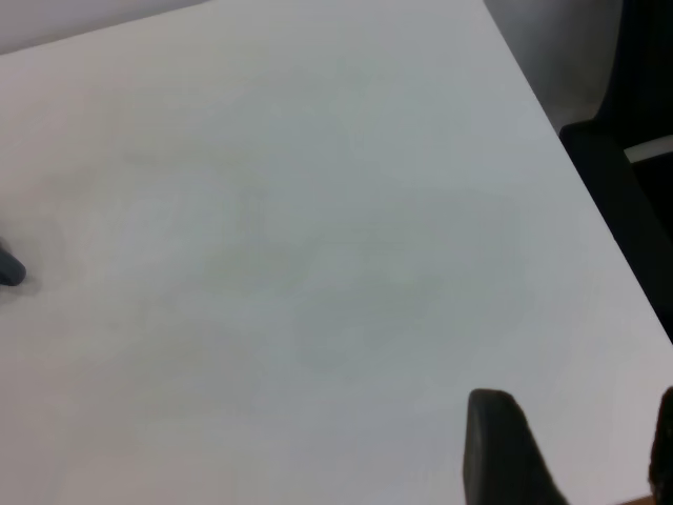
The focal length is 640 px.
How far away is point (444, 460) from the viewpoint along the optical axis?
1.493 ft

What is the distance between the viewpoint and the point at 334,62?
649 mm

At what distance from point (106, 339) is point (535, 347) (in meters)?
0.338

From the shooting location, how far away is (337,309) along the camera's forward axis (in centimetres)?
51.7

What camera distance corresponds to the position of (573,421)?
0.462 m

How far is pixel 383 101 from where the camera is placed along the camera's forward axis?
0.619 m

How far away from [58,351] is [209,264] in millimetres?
138

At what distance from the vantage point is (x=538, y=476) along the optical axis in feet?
0.308

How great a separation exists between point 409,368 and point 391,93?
0.918ft

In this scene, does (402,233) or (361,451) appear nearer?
(361,451)

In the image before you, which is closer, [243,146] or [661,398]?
[661,398]

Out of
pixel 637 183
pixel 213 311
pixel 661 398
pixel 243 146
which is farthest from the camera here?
pixel 637 183

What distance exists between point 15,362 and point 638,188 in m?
0.736

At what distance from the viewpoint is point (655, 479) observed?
0.127m

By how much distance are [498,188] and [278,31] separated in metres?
0.293

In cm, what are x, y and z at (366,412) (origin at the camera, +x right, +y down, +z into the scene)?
(2.6, 11.5, 47.5)

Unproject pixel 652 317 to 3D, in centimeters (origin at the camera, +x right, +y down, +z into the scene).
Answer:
(24.7, 4.6, 49.6)

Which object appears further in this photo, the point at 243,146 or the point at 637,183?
the point at 637,183

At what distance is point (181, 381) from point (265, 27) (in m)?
0.388

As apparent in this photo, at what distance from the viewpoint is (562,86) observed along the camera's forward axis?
0.941 meters

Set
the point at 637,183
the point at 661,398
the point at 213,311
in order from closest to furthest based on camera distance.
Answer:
the point at 661,398 < the point at 213,311 < the point at 637,183

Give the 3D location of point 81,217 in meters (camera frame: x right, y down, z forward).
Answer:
(-0.224, -0.037, 0.579)

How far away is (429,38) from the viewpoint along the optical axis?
654 mm
